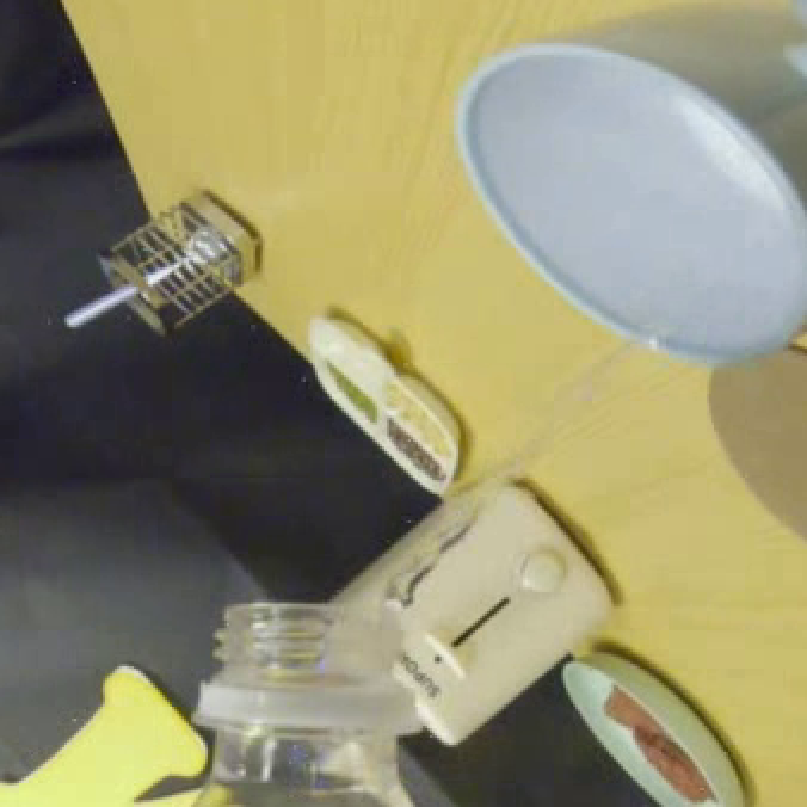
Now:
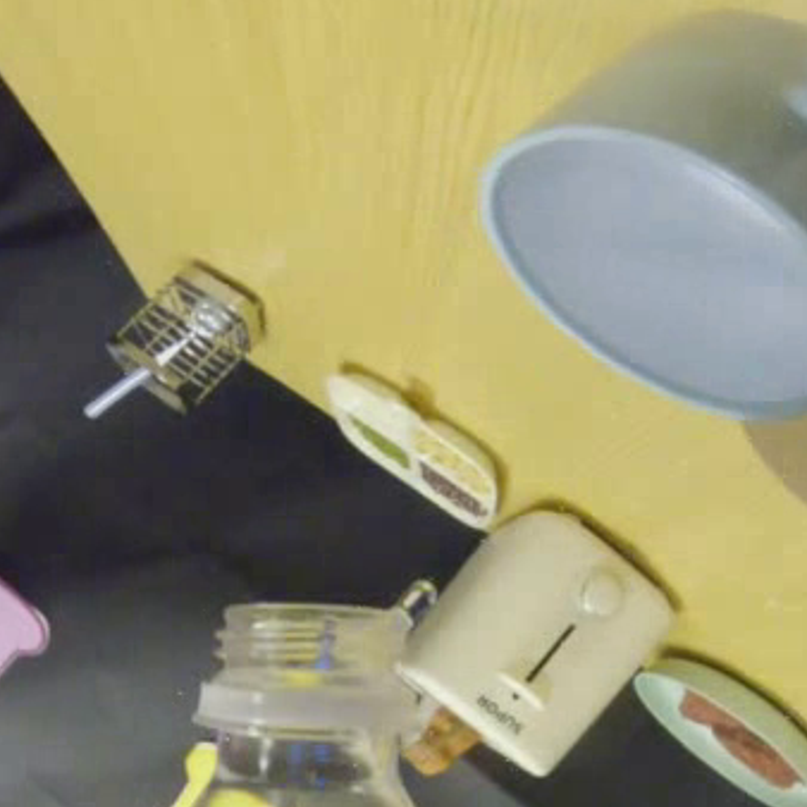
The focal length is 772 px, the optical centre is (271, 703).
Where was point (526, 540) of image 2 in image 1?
[479, 510]
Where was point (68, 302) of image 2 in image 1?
[77, 220]
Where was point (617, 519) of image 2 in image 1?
[572, 501]
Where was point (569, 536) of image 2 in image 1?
[522, 511]
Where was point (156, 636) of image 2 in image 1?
[96, 552]
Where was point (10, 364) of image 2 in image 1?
[7, 268]
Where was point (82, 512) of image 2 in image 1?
[45, 423]
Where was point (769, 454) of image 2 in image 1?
[735, 451]
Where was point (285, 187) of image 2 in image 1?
[307, 127]
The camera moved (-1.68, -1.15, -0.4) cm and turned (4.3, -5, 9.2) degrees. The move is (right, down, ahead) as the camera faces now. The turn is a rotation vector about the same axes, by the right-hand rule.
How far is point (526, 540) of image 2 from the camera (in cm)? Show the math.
In image 1: (479, 510)
Lens distortion: too large to triangulate
Estimated depth ≈ 46.3 cm
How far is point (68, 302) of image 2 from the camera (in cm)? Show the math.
In image 1: (77, 220)
Lens distortion: too large to triangulate
Estimated depth ≈ 74.7 cm
